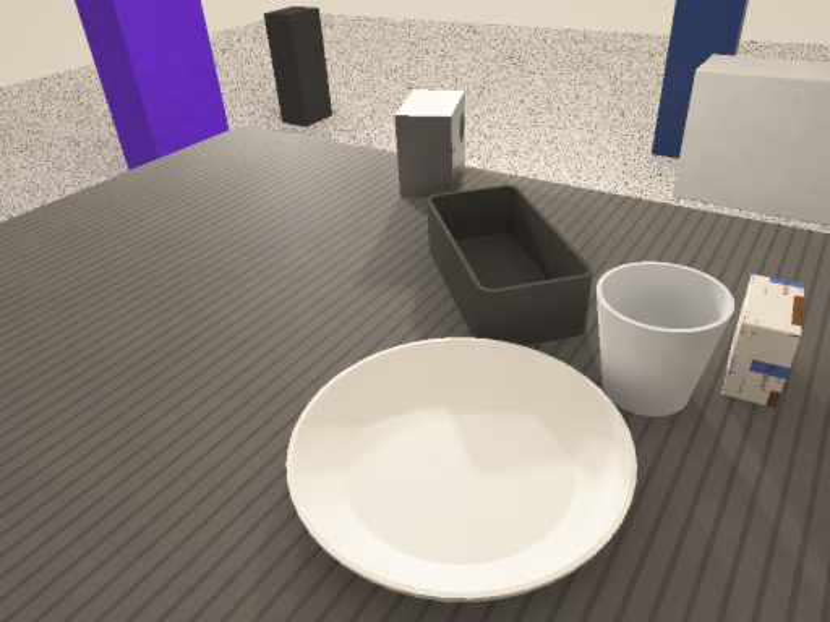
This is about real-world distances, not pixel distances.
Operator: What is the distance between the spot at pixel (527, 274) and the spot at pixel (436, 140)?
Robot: around 20.2 cm
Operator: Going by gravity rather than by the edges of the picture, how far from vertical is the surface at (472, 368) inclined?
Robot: around 63°
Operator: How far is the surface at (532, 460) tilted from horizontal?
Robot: around 0°
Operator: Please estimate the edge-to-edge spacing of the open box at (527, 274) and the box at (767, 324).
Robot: around 10.1 cm
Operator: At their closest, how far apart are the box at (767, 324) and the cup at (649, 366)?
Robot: around 1.1 cm
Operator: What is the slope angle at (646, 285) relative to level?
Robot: around 81°
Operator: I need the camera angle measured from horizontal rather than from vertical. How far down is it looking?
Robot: around 34°
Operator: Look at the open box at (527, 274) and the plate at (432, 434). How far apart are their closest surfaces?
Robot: around 1.6 cm
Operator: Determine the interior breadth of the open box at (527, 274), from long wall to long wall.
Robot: around 8.1 cm
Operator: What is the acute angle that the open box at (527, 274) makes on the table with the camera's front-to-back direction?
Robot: around 10°
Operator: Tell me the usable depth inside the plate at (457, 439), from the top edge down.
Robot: around 2.0 cm
